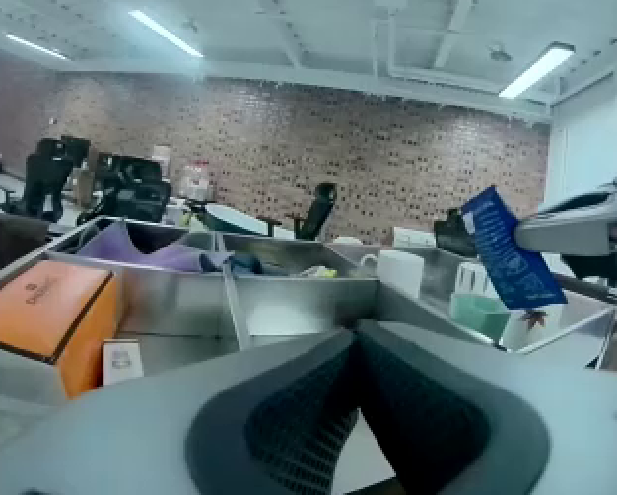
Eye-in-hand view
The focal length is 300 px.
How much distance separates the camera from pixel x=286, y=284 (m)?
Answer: 0.38 meters
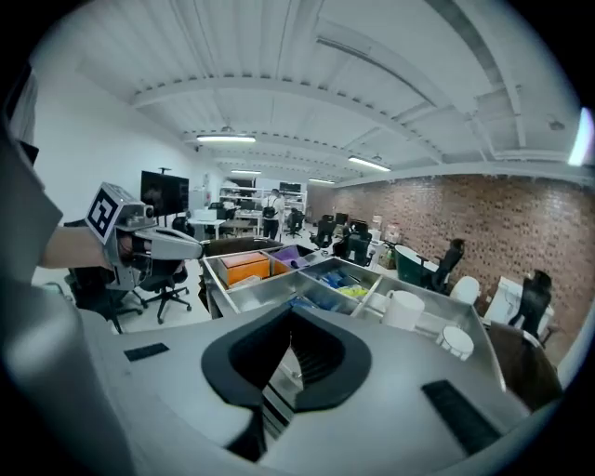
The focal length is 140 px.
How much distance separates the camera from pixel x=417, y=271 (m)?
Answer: 1.84 meters
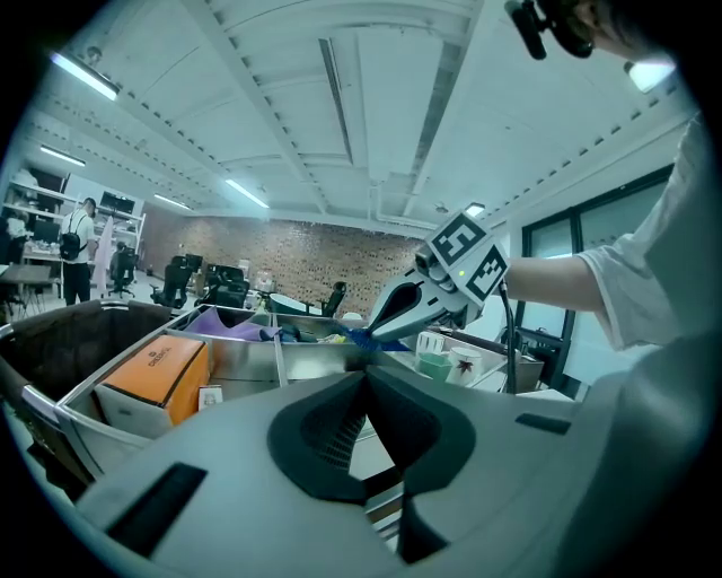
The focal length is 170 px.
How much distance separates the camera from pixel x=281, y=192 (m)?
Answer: 3.16 meters
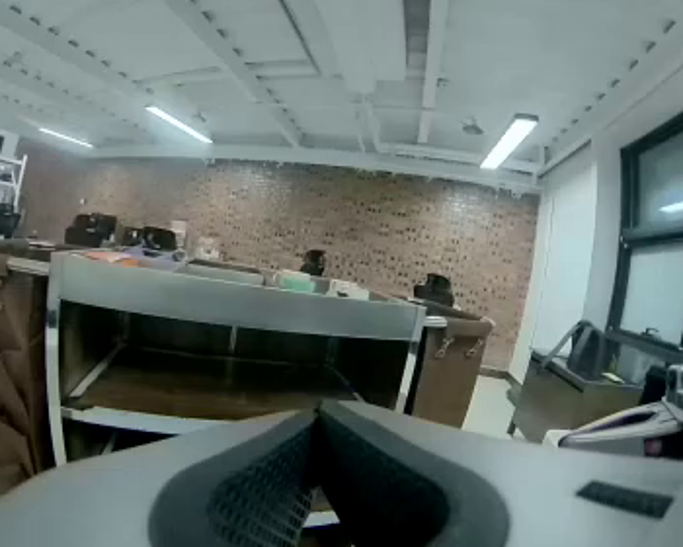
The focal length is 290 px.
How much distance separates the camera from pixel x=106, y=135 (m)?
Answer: 3.72 meters
